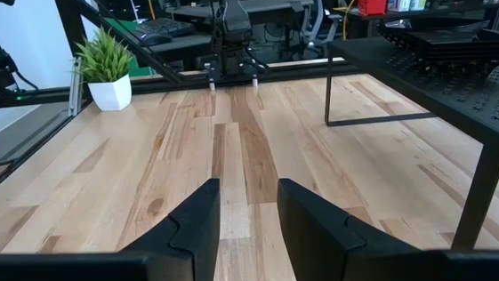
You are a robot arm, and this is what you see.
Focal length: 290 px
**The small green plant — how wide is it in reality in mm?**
100 mm

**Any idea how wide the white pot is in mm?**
81 mm

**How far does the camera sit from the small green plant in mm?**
582 mm

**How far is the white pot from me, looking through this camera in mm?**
616 mm

